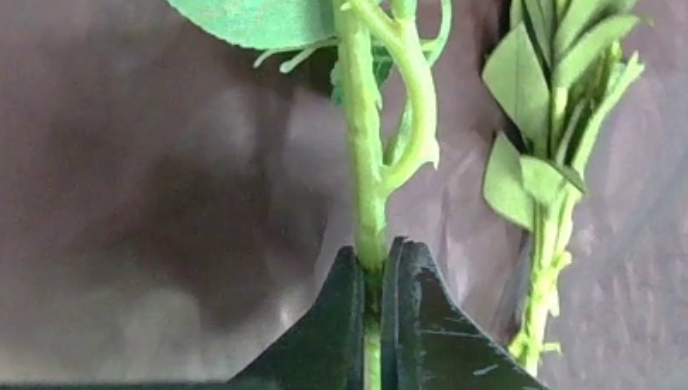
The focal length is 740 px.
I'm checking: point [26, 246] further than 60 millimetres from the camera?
yep
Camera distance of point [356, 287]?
The distance between the lens and point [356, 287] is 119 millimetres.
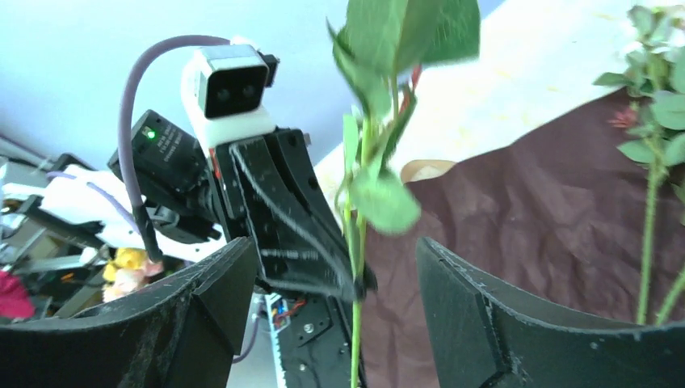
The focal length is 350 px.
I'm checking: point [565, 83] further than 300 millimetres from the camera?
yep
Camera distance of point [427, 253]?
The distance between the lens and point [427, 253] is 130 millimetres.
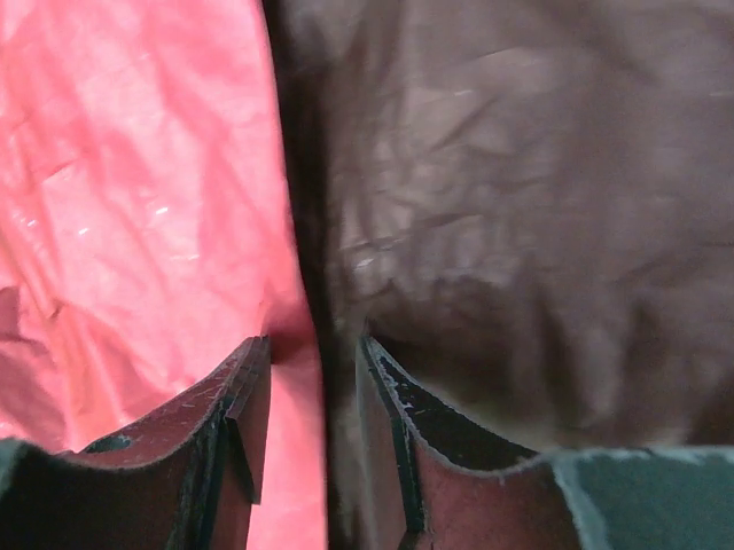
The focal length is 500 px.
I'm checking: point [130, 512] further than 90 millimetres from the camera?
nope
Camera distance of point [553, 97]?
The distance between the lens and point [553, 97] is 119 millimetres.
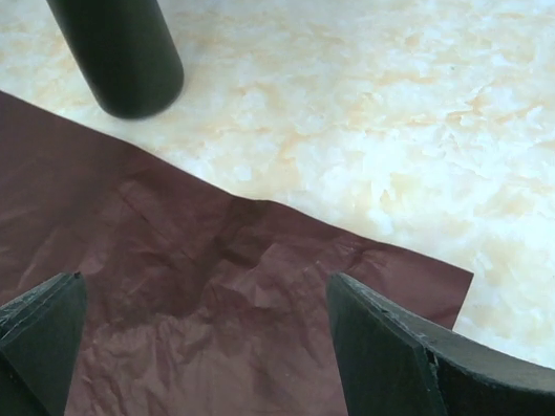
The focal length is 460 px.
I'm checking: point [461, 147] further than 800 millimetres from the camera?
nope
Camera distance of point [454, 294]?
The distance between the lens and point [454, 294] is 319 millimetres.
